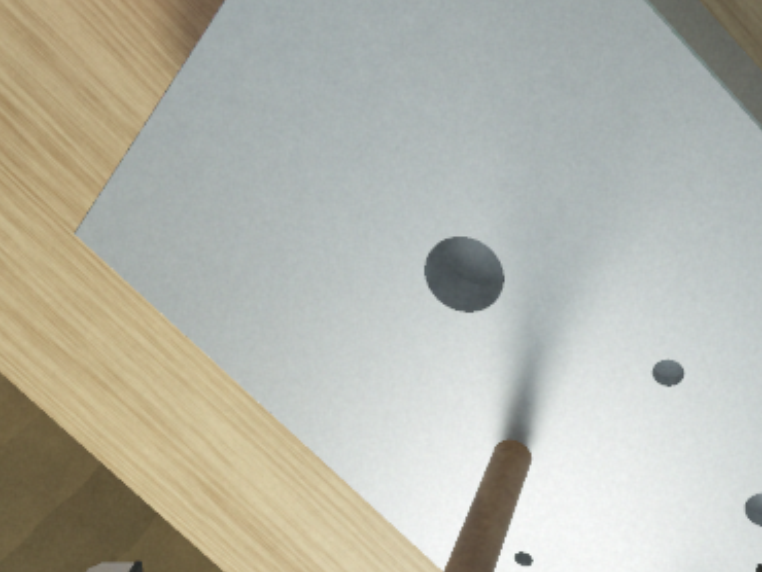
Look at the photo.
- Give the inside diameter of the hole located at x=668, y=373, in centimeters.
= 0.6
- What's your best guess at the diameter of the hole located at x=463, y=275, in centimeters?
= 1.7
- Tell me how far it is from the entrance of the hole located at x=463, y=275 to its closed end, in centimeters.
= 1.4
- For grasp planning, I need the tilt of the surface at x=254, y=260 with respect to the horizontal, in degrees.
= 0
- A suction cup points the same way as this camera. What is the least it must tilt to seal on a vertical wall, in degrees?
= 57
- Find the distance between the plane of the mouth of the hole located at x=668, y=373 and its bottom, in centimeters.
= 0.4
